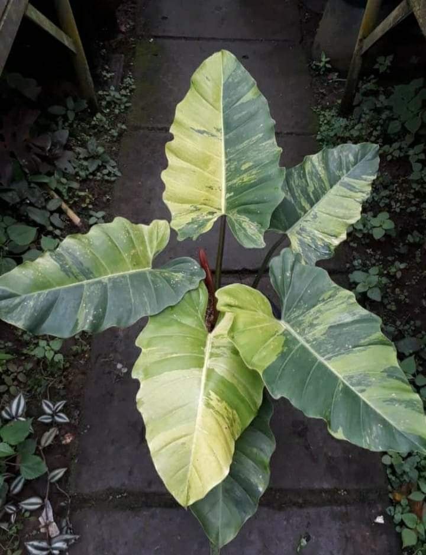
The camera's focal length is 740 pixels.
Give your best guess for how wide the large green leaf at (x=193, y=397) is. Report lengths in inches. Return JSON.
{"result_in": 6.4}

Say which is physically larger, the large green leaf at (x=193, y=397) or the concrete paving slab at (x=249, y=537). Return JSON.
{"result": "concrete paving slab"}

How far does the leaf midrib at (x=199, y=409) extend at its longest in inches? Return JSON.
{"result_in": 9.3}

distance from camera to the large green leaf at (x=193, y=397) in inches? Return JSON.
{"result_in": 38.7}

